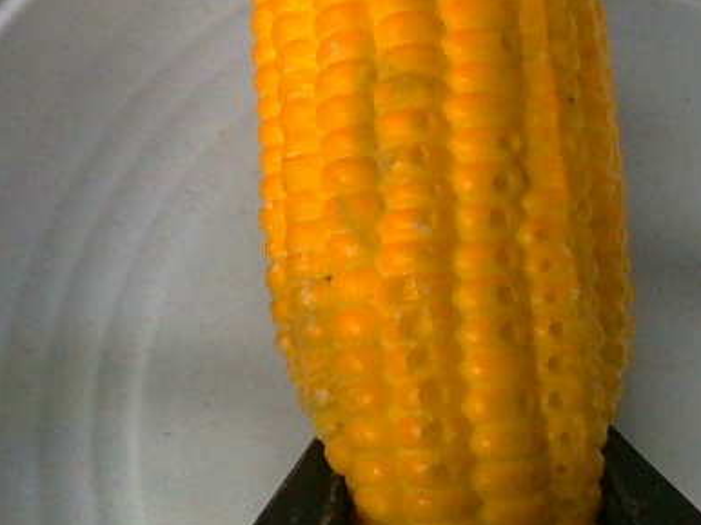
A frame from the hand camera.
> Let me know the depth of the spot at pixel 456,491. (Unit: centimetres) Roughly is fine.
8
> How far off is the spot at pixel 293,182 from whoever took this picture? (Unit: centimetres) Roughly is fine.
8
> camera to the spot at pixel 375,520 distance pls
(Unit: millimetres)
78
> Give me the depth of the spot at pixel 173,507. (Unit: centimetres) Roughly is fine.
13
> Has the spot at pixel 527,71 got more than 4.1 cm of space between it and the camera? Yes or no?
Yes.
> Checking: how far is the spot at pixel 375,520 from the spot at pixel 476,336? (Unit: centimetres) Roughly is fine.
2
